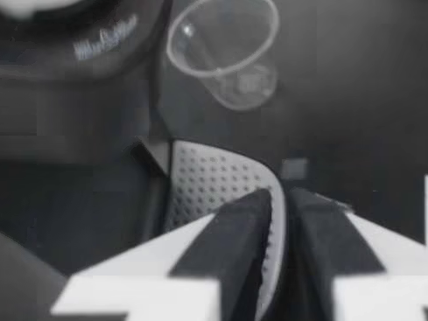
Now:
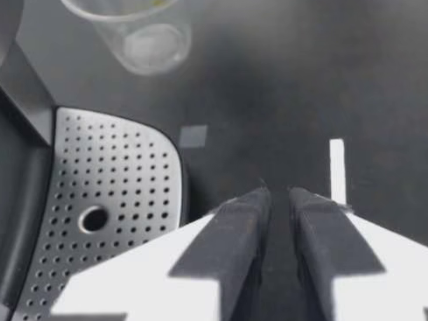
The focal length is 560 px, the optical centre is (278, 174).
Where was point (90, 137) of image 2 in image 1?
[202, 169]
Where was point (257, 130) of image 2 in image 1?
[355, 165]
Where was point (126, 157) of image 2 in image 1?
[234, 188]
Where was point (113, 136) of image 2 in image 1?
[222, 169]
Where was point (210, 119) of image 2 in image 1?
[309, 153]
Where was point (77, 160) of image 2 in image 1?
[190, 190]
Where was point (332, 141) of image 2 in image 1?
[427, 178]
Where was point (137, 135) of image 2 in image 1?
[244, 168]
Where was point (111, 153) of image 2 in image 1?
[220, 184]
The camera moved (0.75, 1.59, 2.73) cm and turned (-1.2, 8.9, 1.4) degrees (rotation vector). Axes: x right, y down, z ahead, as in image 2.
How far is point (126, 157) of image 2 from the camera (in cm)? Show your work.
Same point in image 1: (234, 188)
Lens distortion: small
Without the rotation = (234, 188) rotated by (1.2, -8.9, -1.4) degrees = (145, 179)
Parallax in y = 179 - 157 = 22 px
Pixels from centre = 179 - 174 = 5 px
Depth = (focal length · move down - pixels from centre · move ahead) / parallax = (560 · 1.59 - 5 · 2.73) / 22 = (890.4 - 13.65) / 22 = 876.75 / 22 = 39.9 cm
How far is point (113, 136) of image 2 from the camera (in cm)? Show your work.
Same point in image 1: (222, 169)
Lens distortion: small
Without the rotation = (222, 169) rotated by (1.2, -8.9, -1.4) degrees = (132, 159)
Parallax in y = 159 - 136 = 23 px
Pixels from centre = 159 - 174 = -15 px
Depth = (focal length · move down - pixels from centre · move ahead) / parallax = (560 · 1.59 - (-15) · 2.73) / 23 = (890.4 - (-40.95)) / 23 = 931.35 / 23 = 40.5 cm
